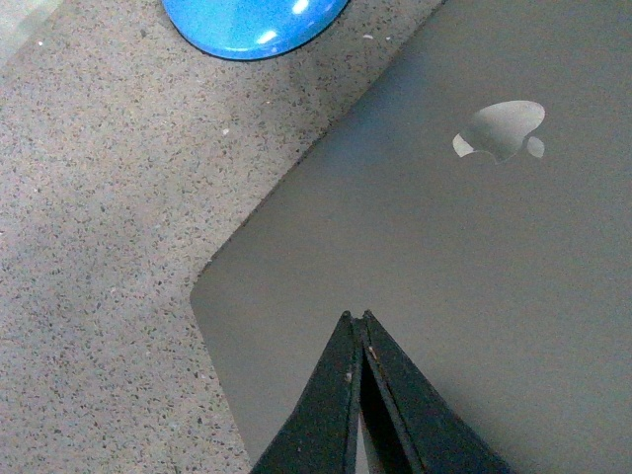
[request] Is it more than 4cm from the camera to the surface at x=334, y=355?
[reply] yes
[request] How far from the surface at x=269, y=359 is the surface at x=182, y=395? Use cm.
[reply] 5.7cm
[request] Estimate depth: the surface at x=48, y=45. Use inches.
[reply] 11.4in
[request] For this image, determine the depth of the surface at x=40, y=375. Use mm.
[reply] 244mm
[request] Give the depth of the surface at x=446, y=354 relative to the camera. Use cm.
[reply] 18.8cm
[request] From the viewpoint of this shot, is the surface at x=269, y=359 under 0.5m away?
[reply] yes
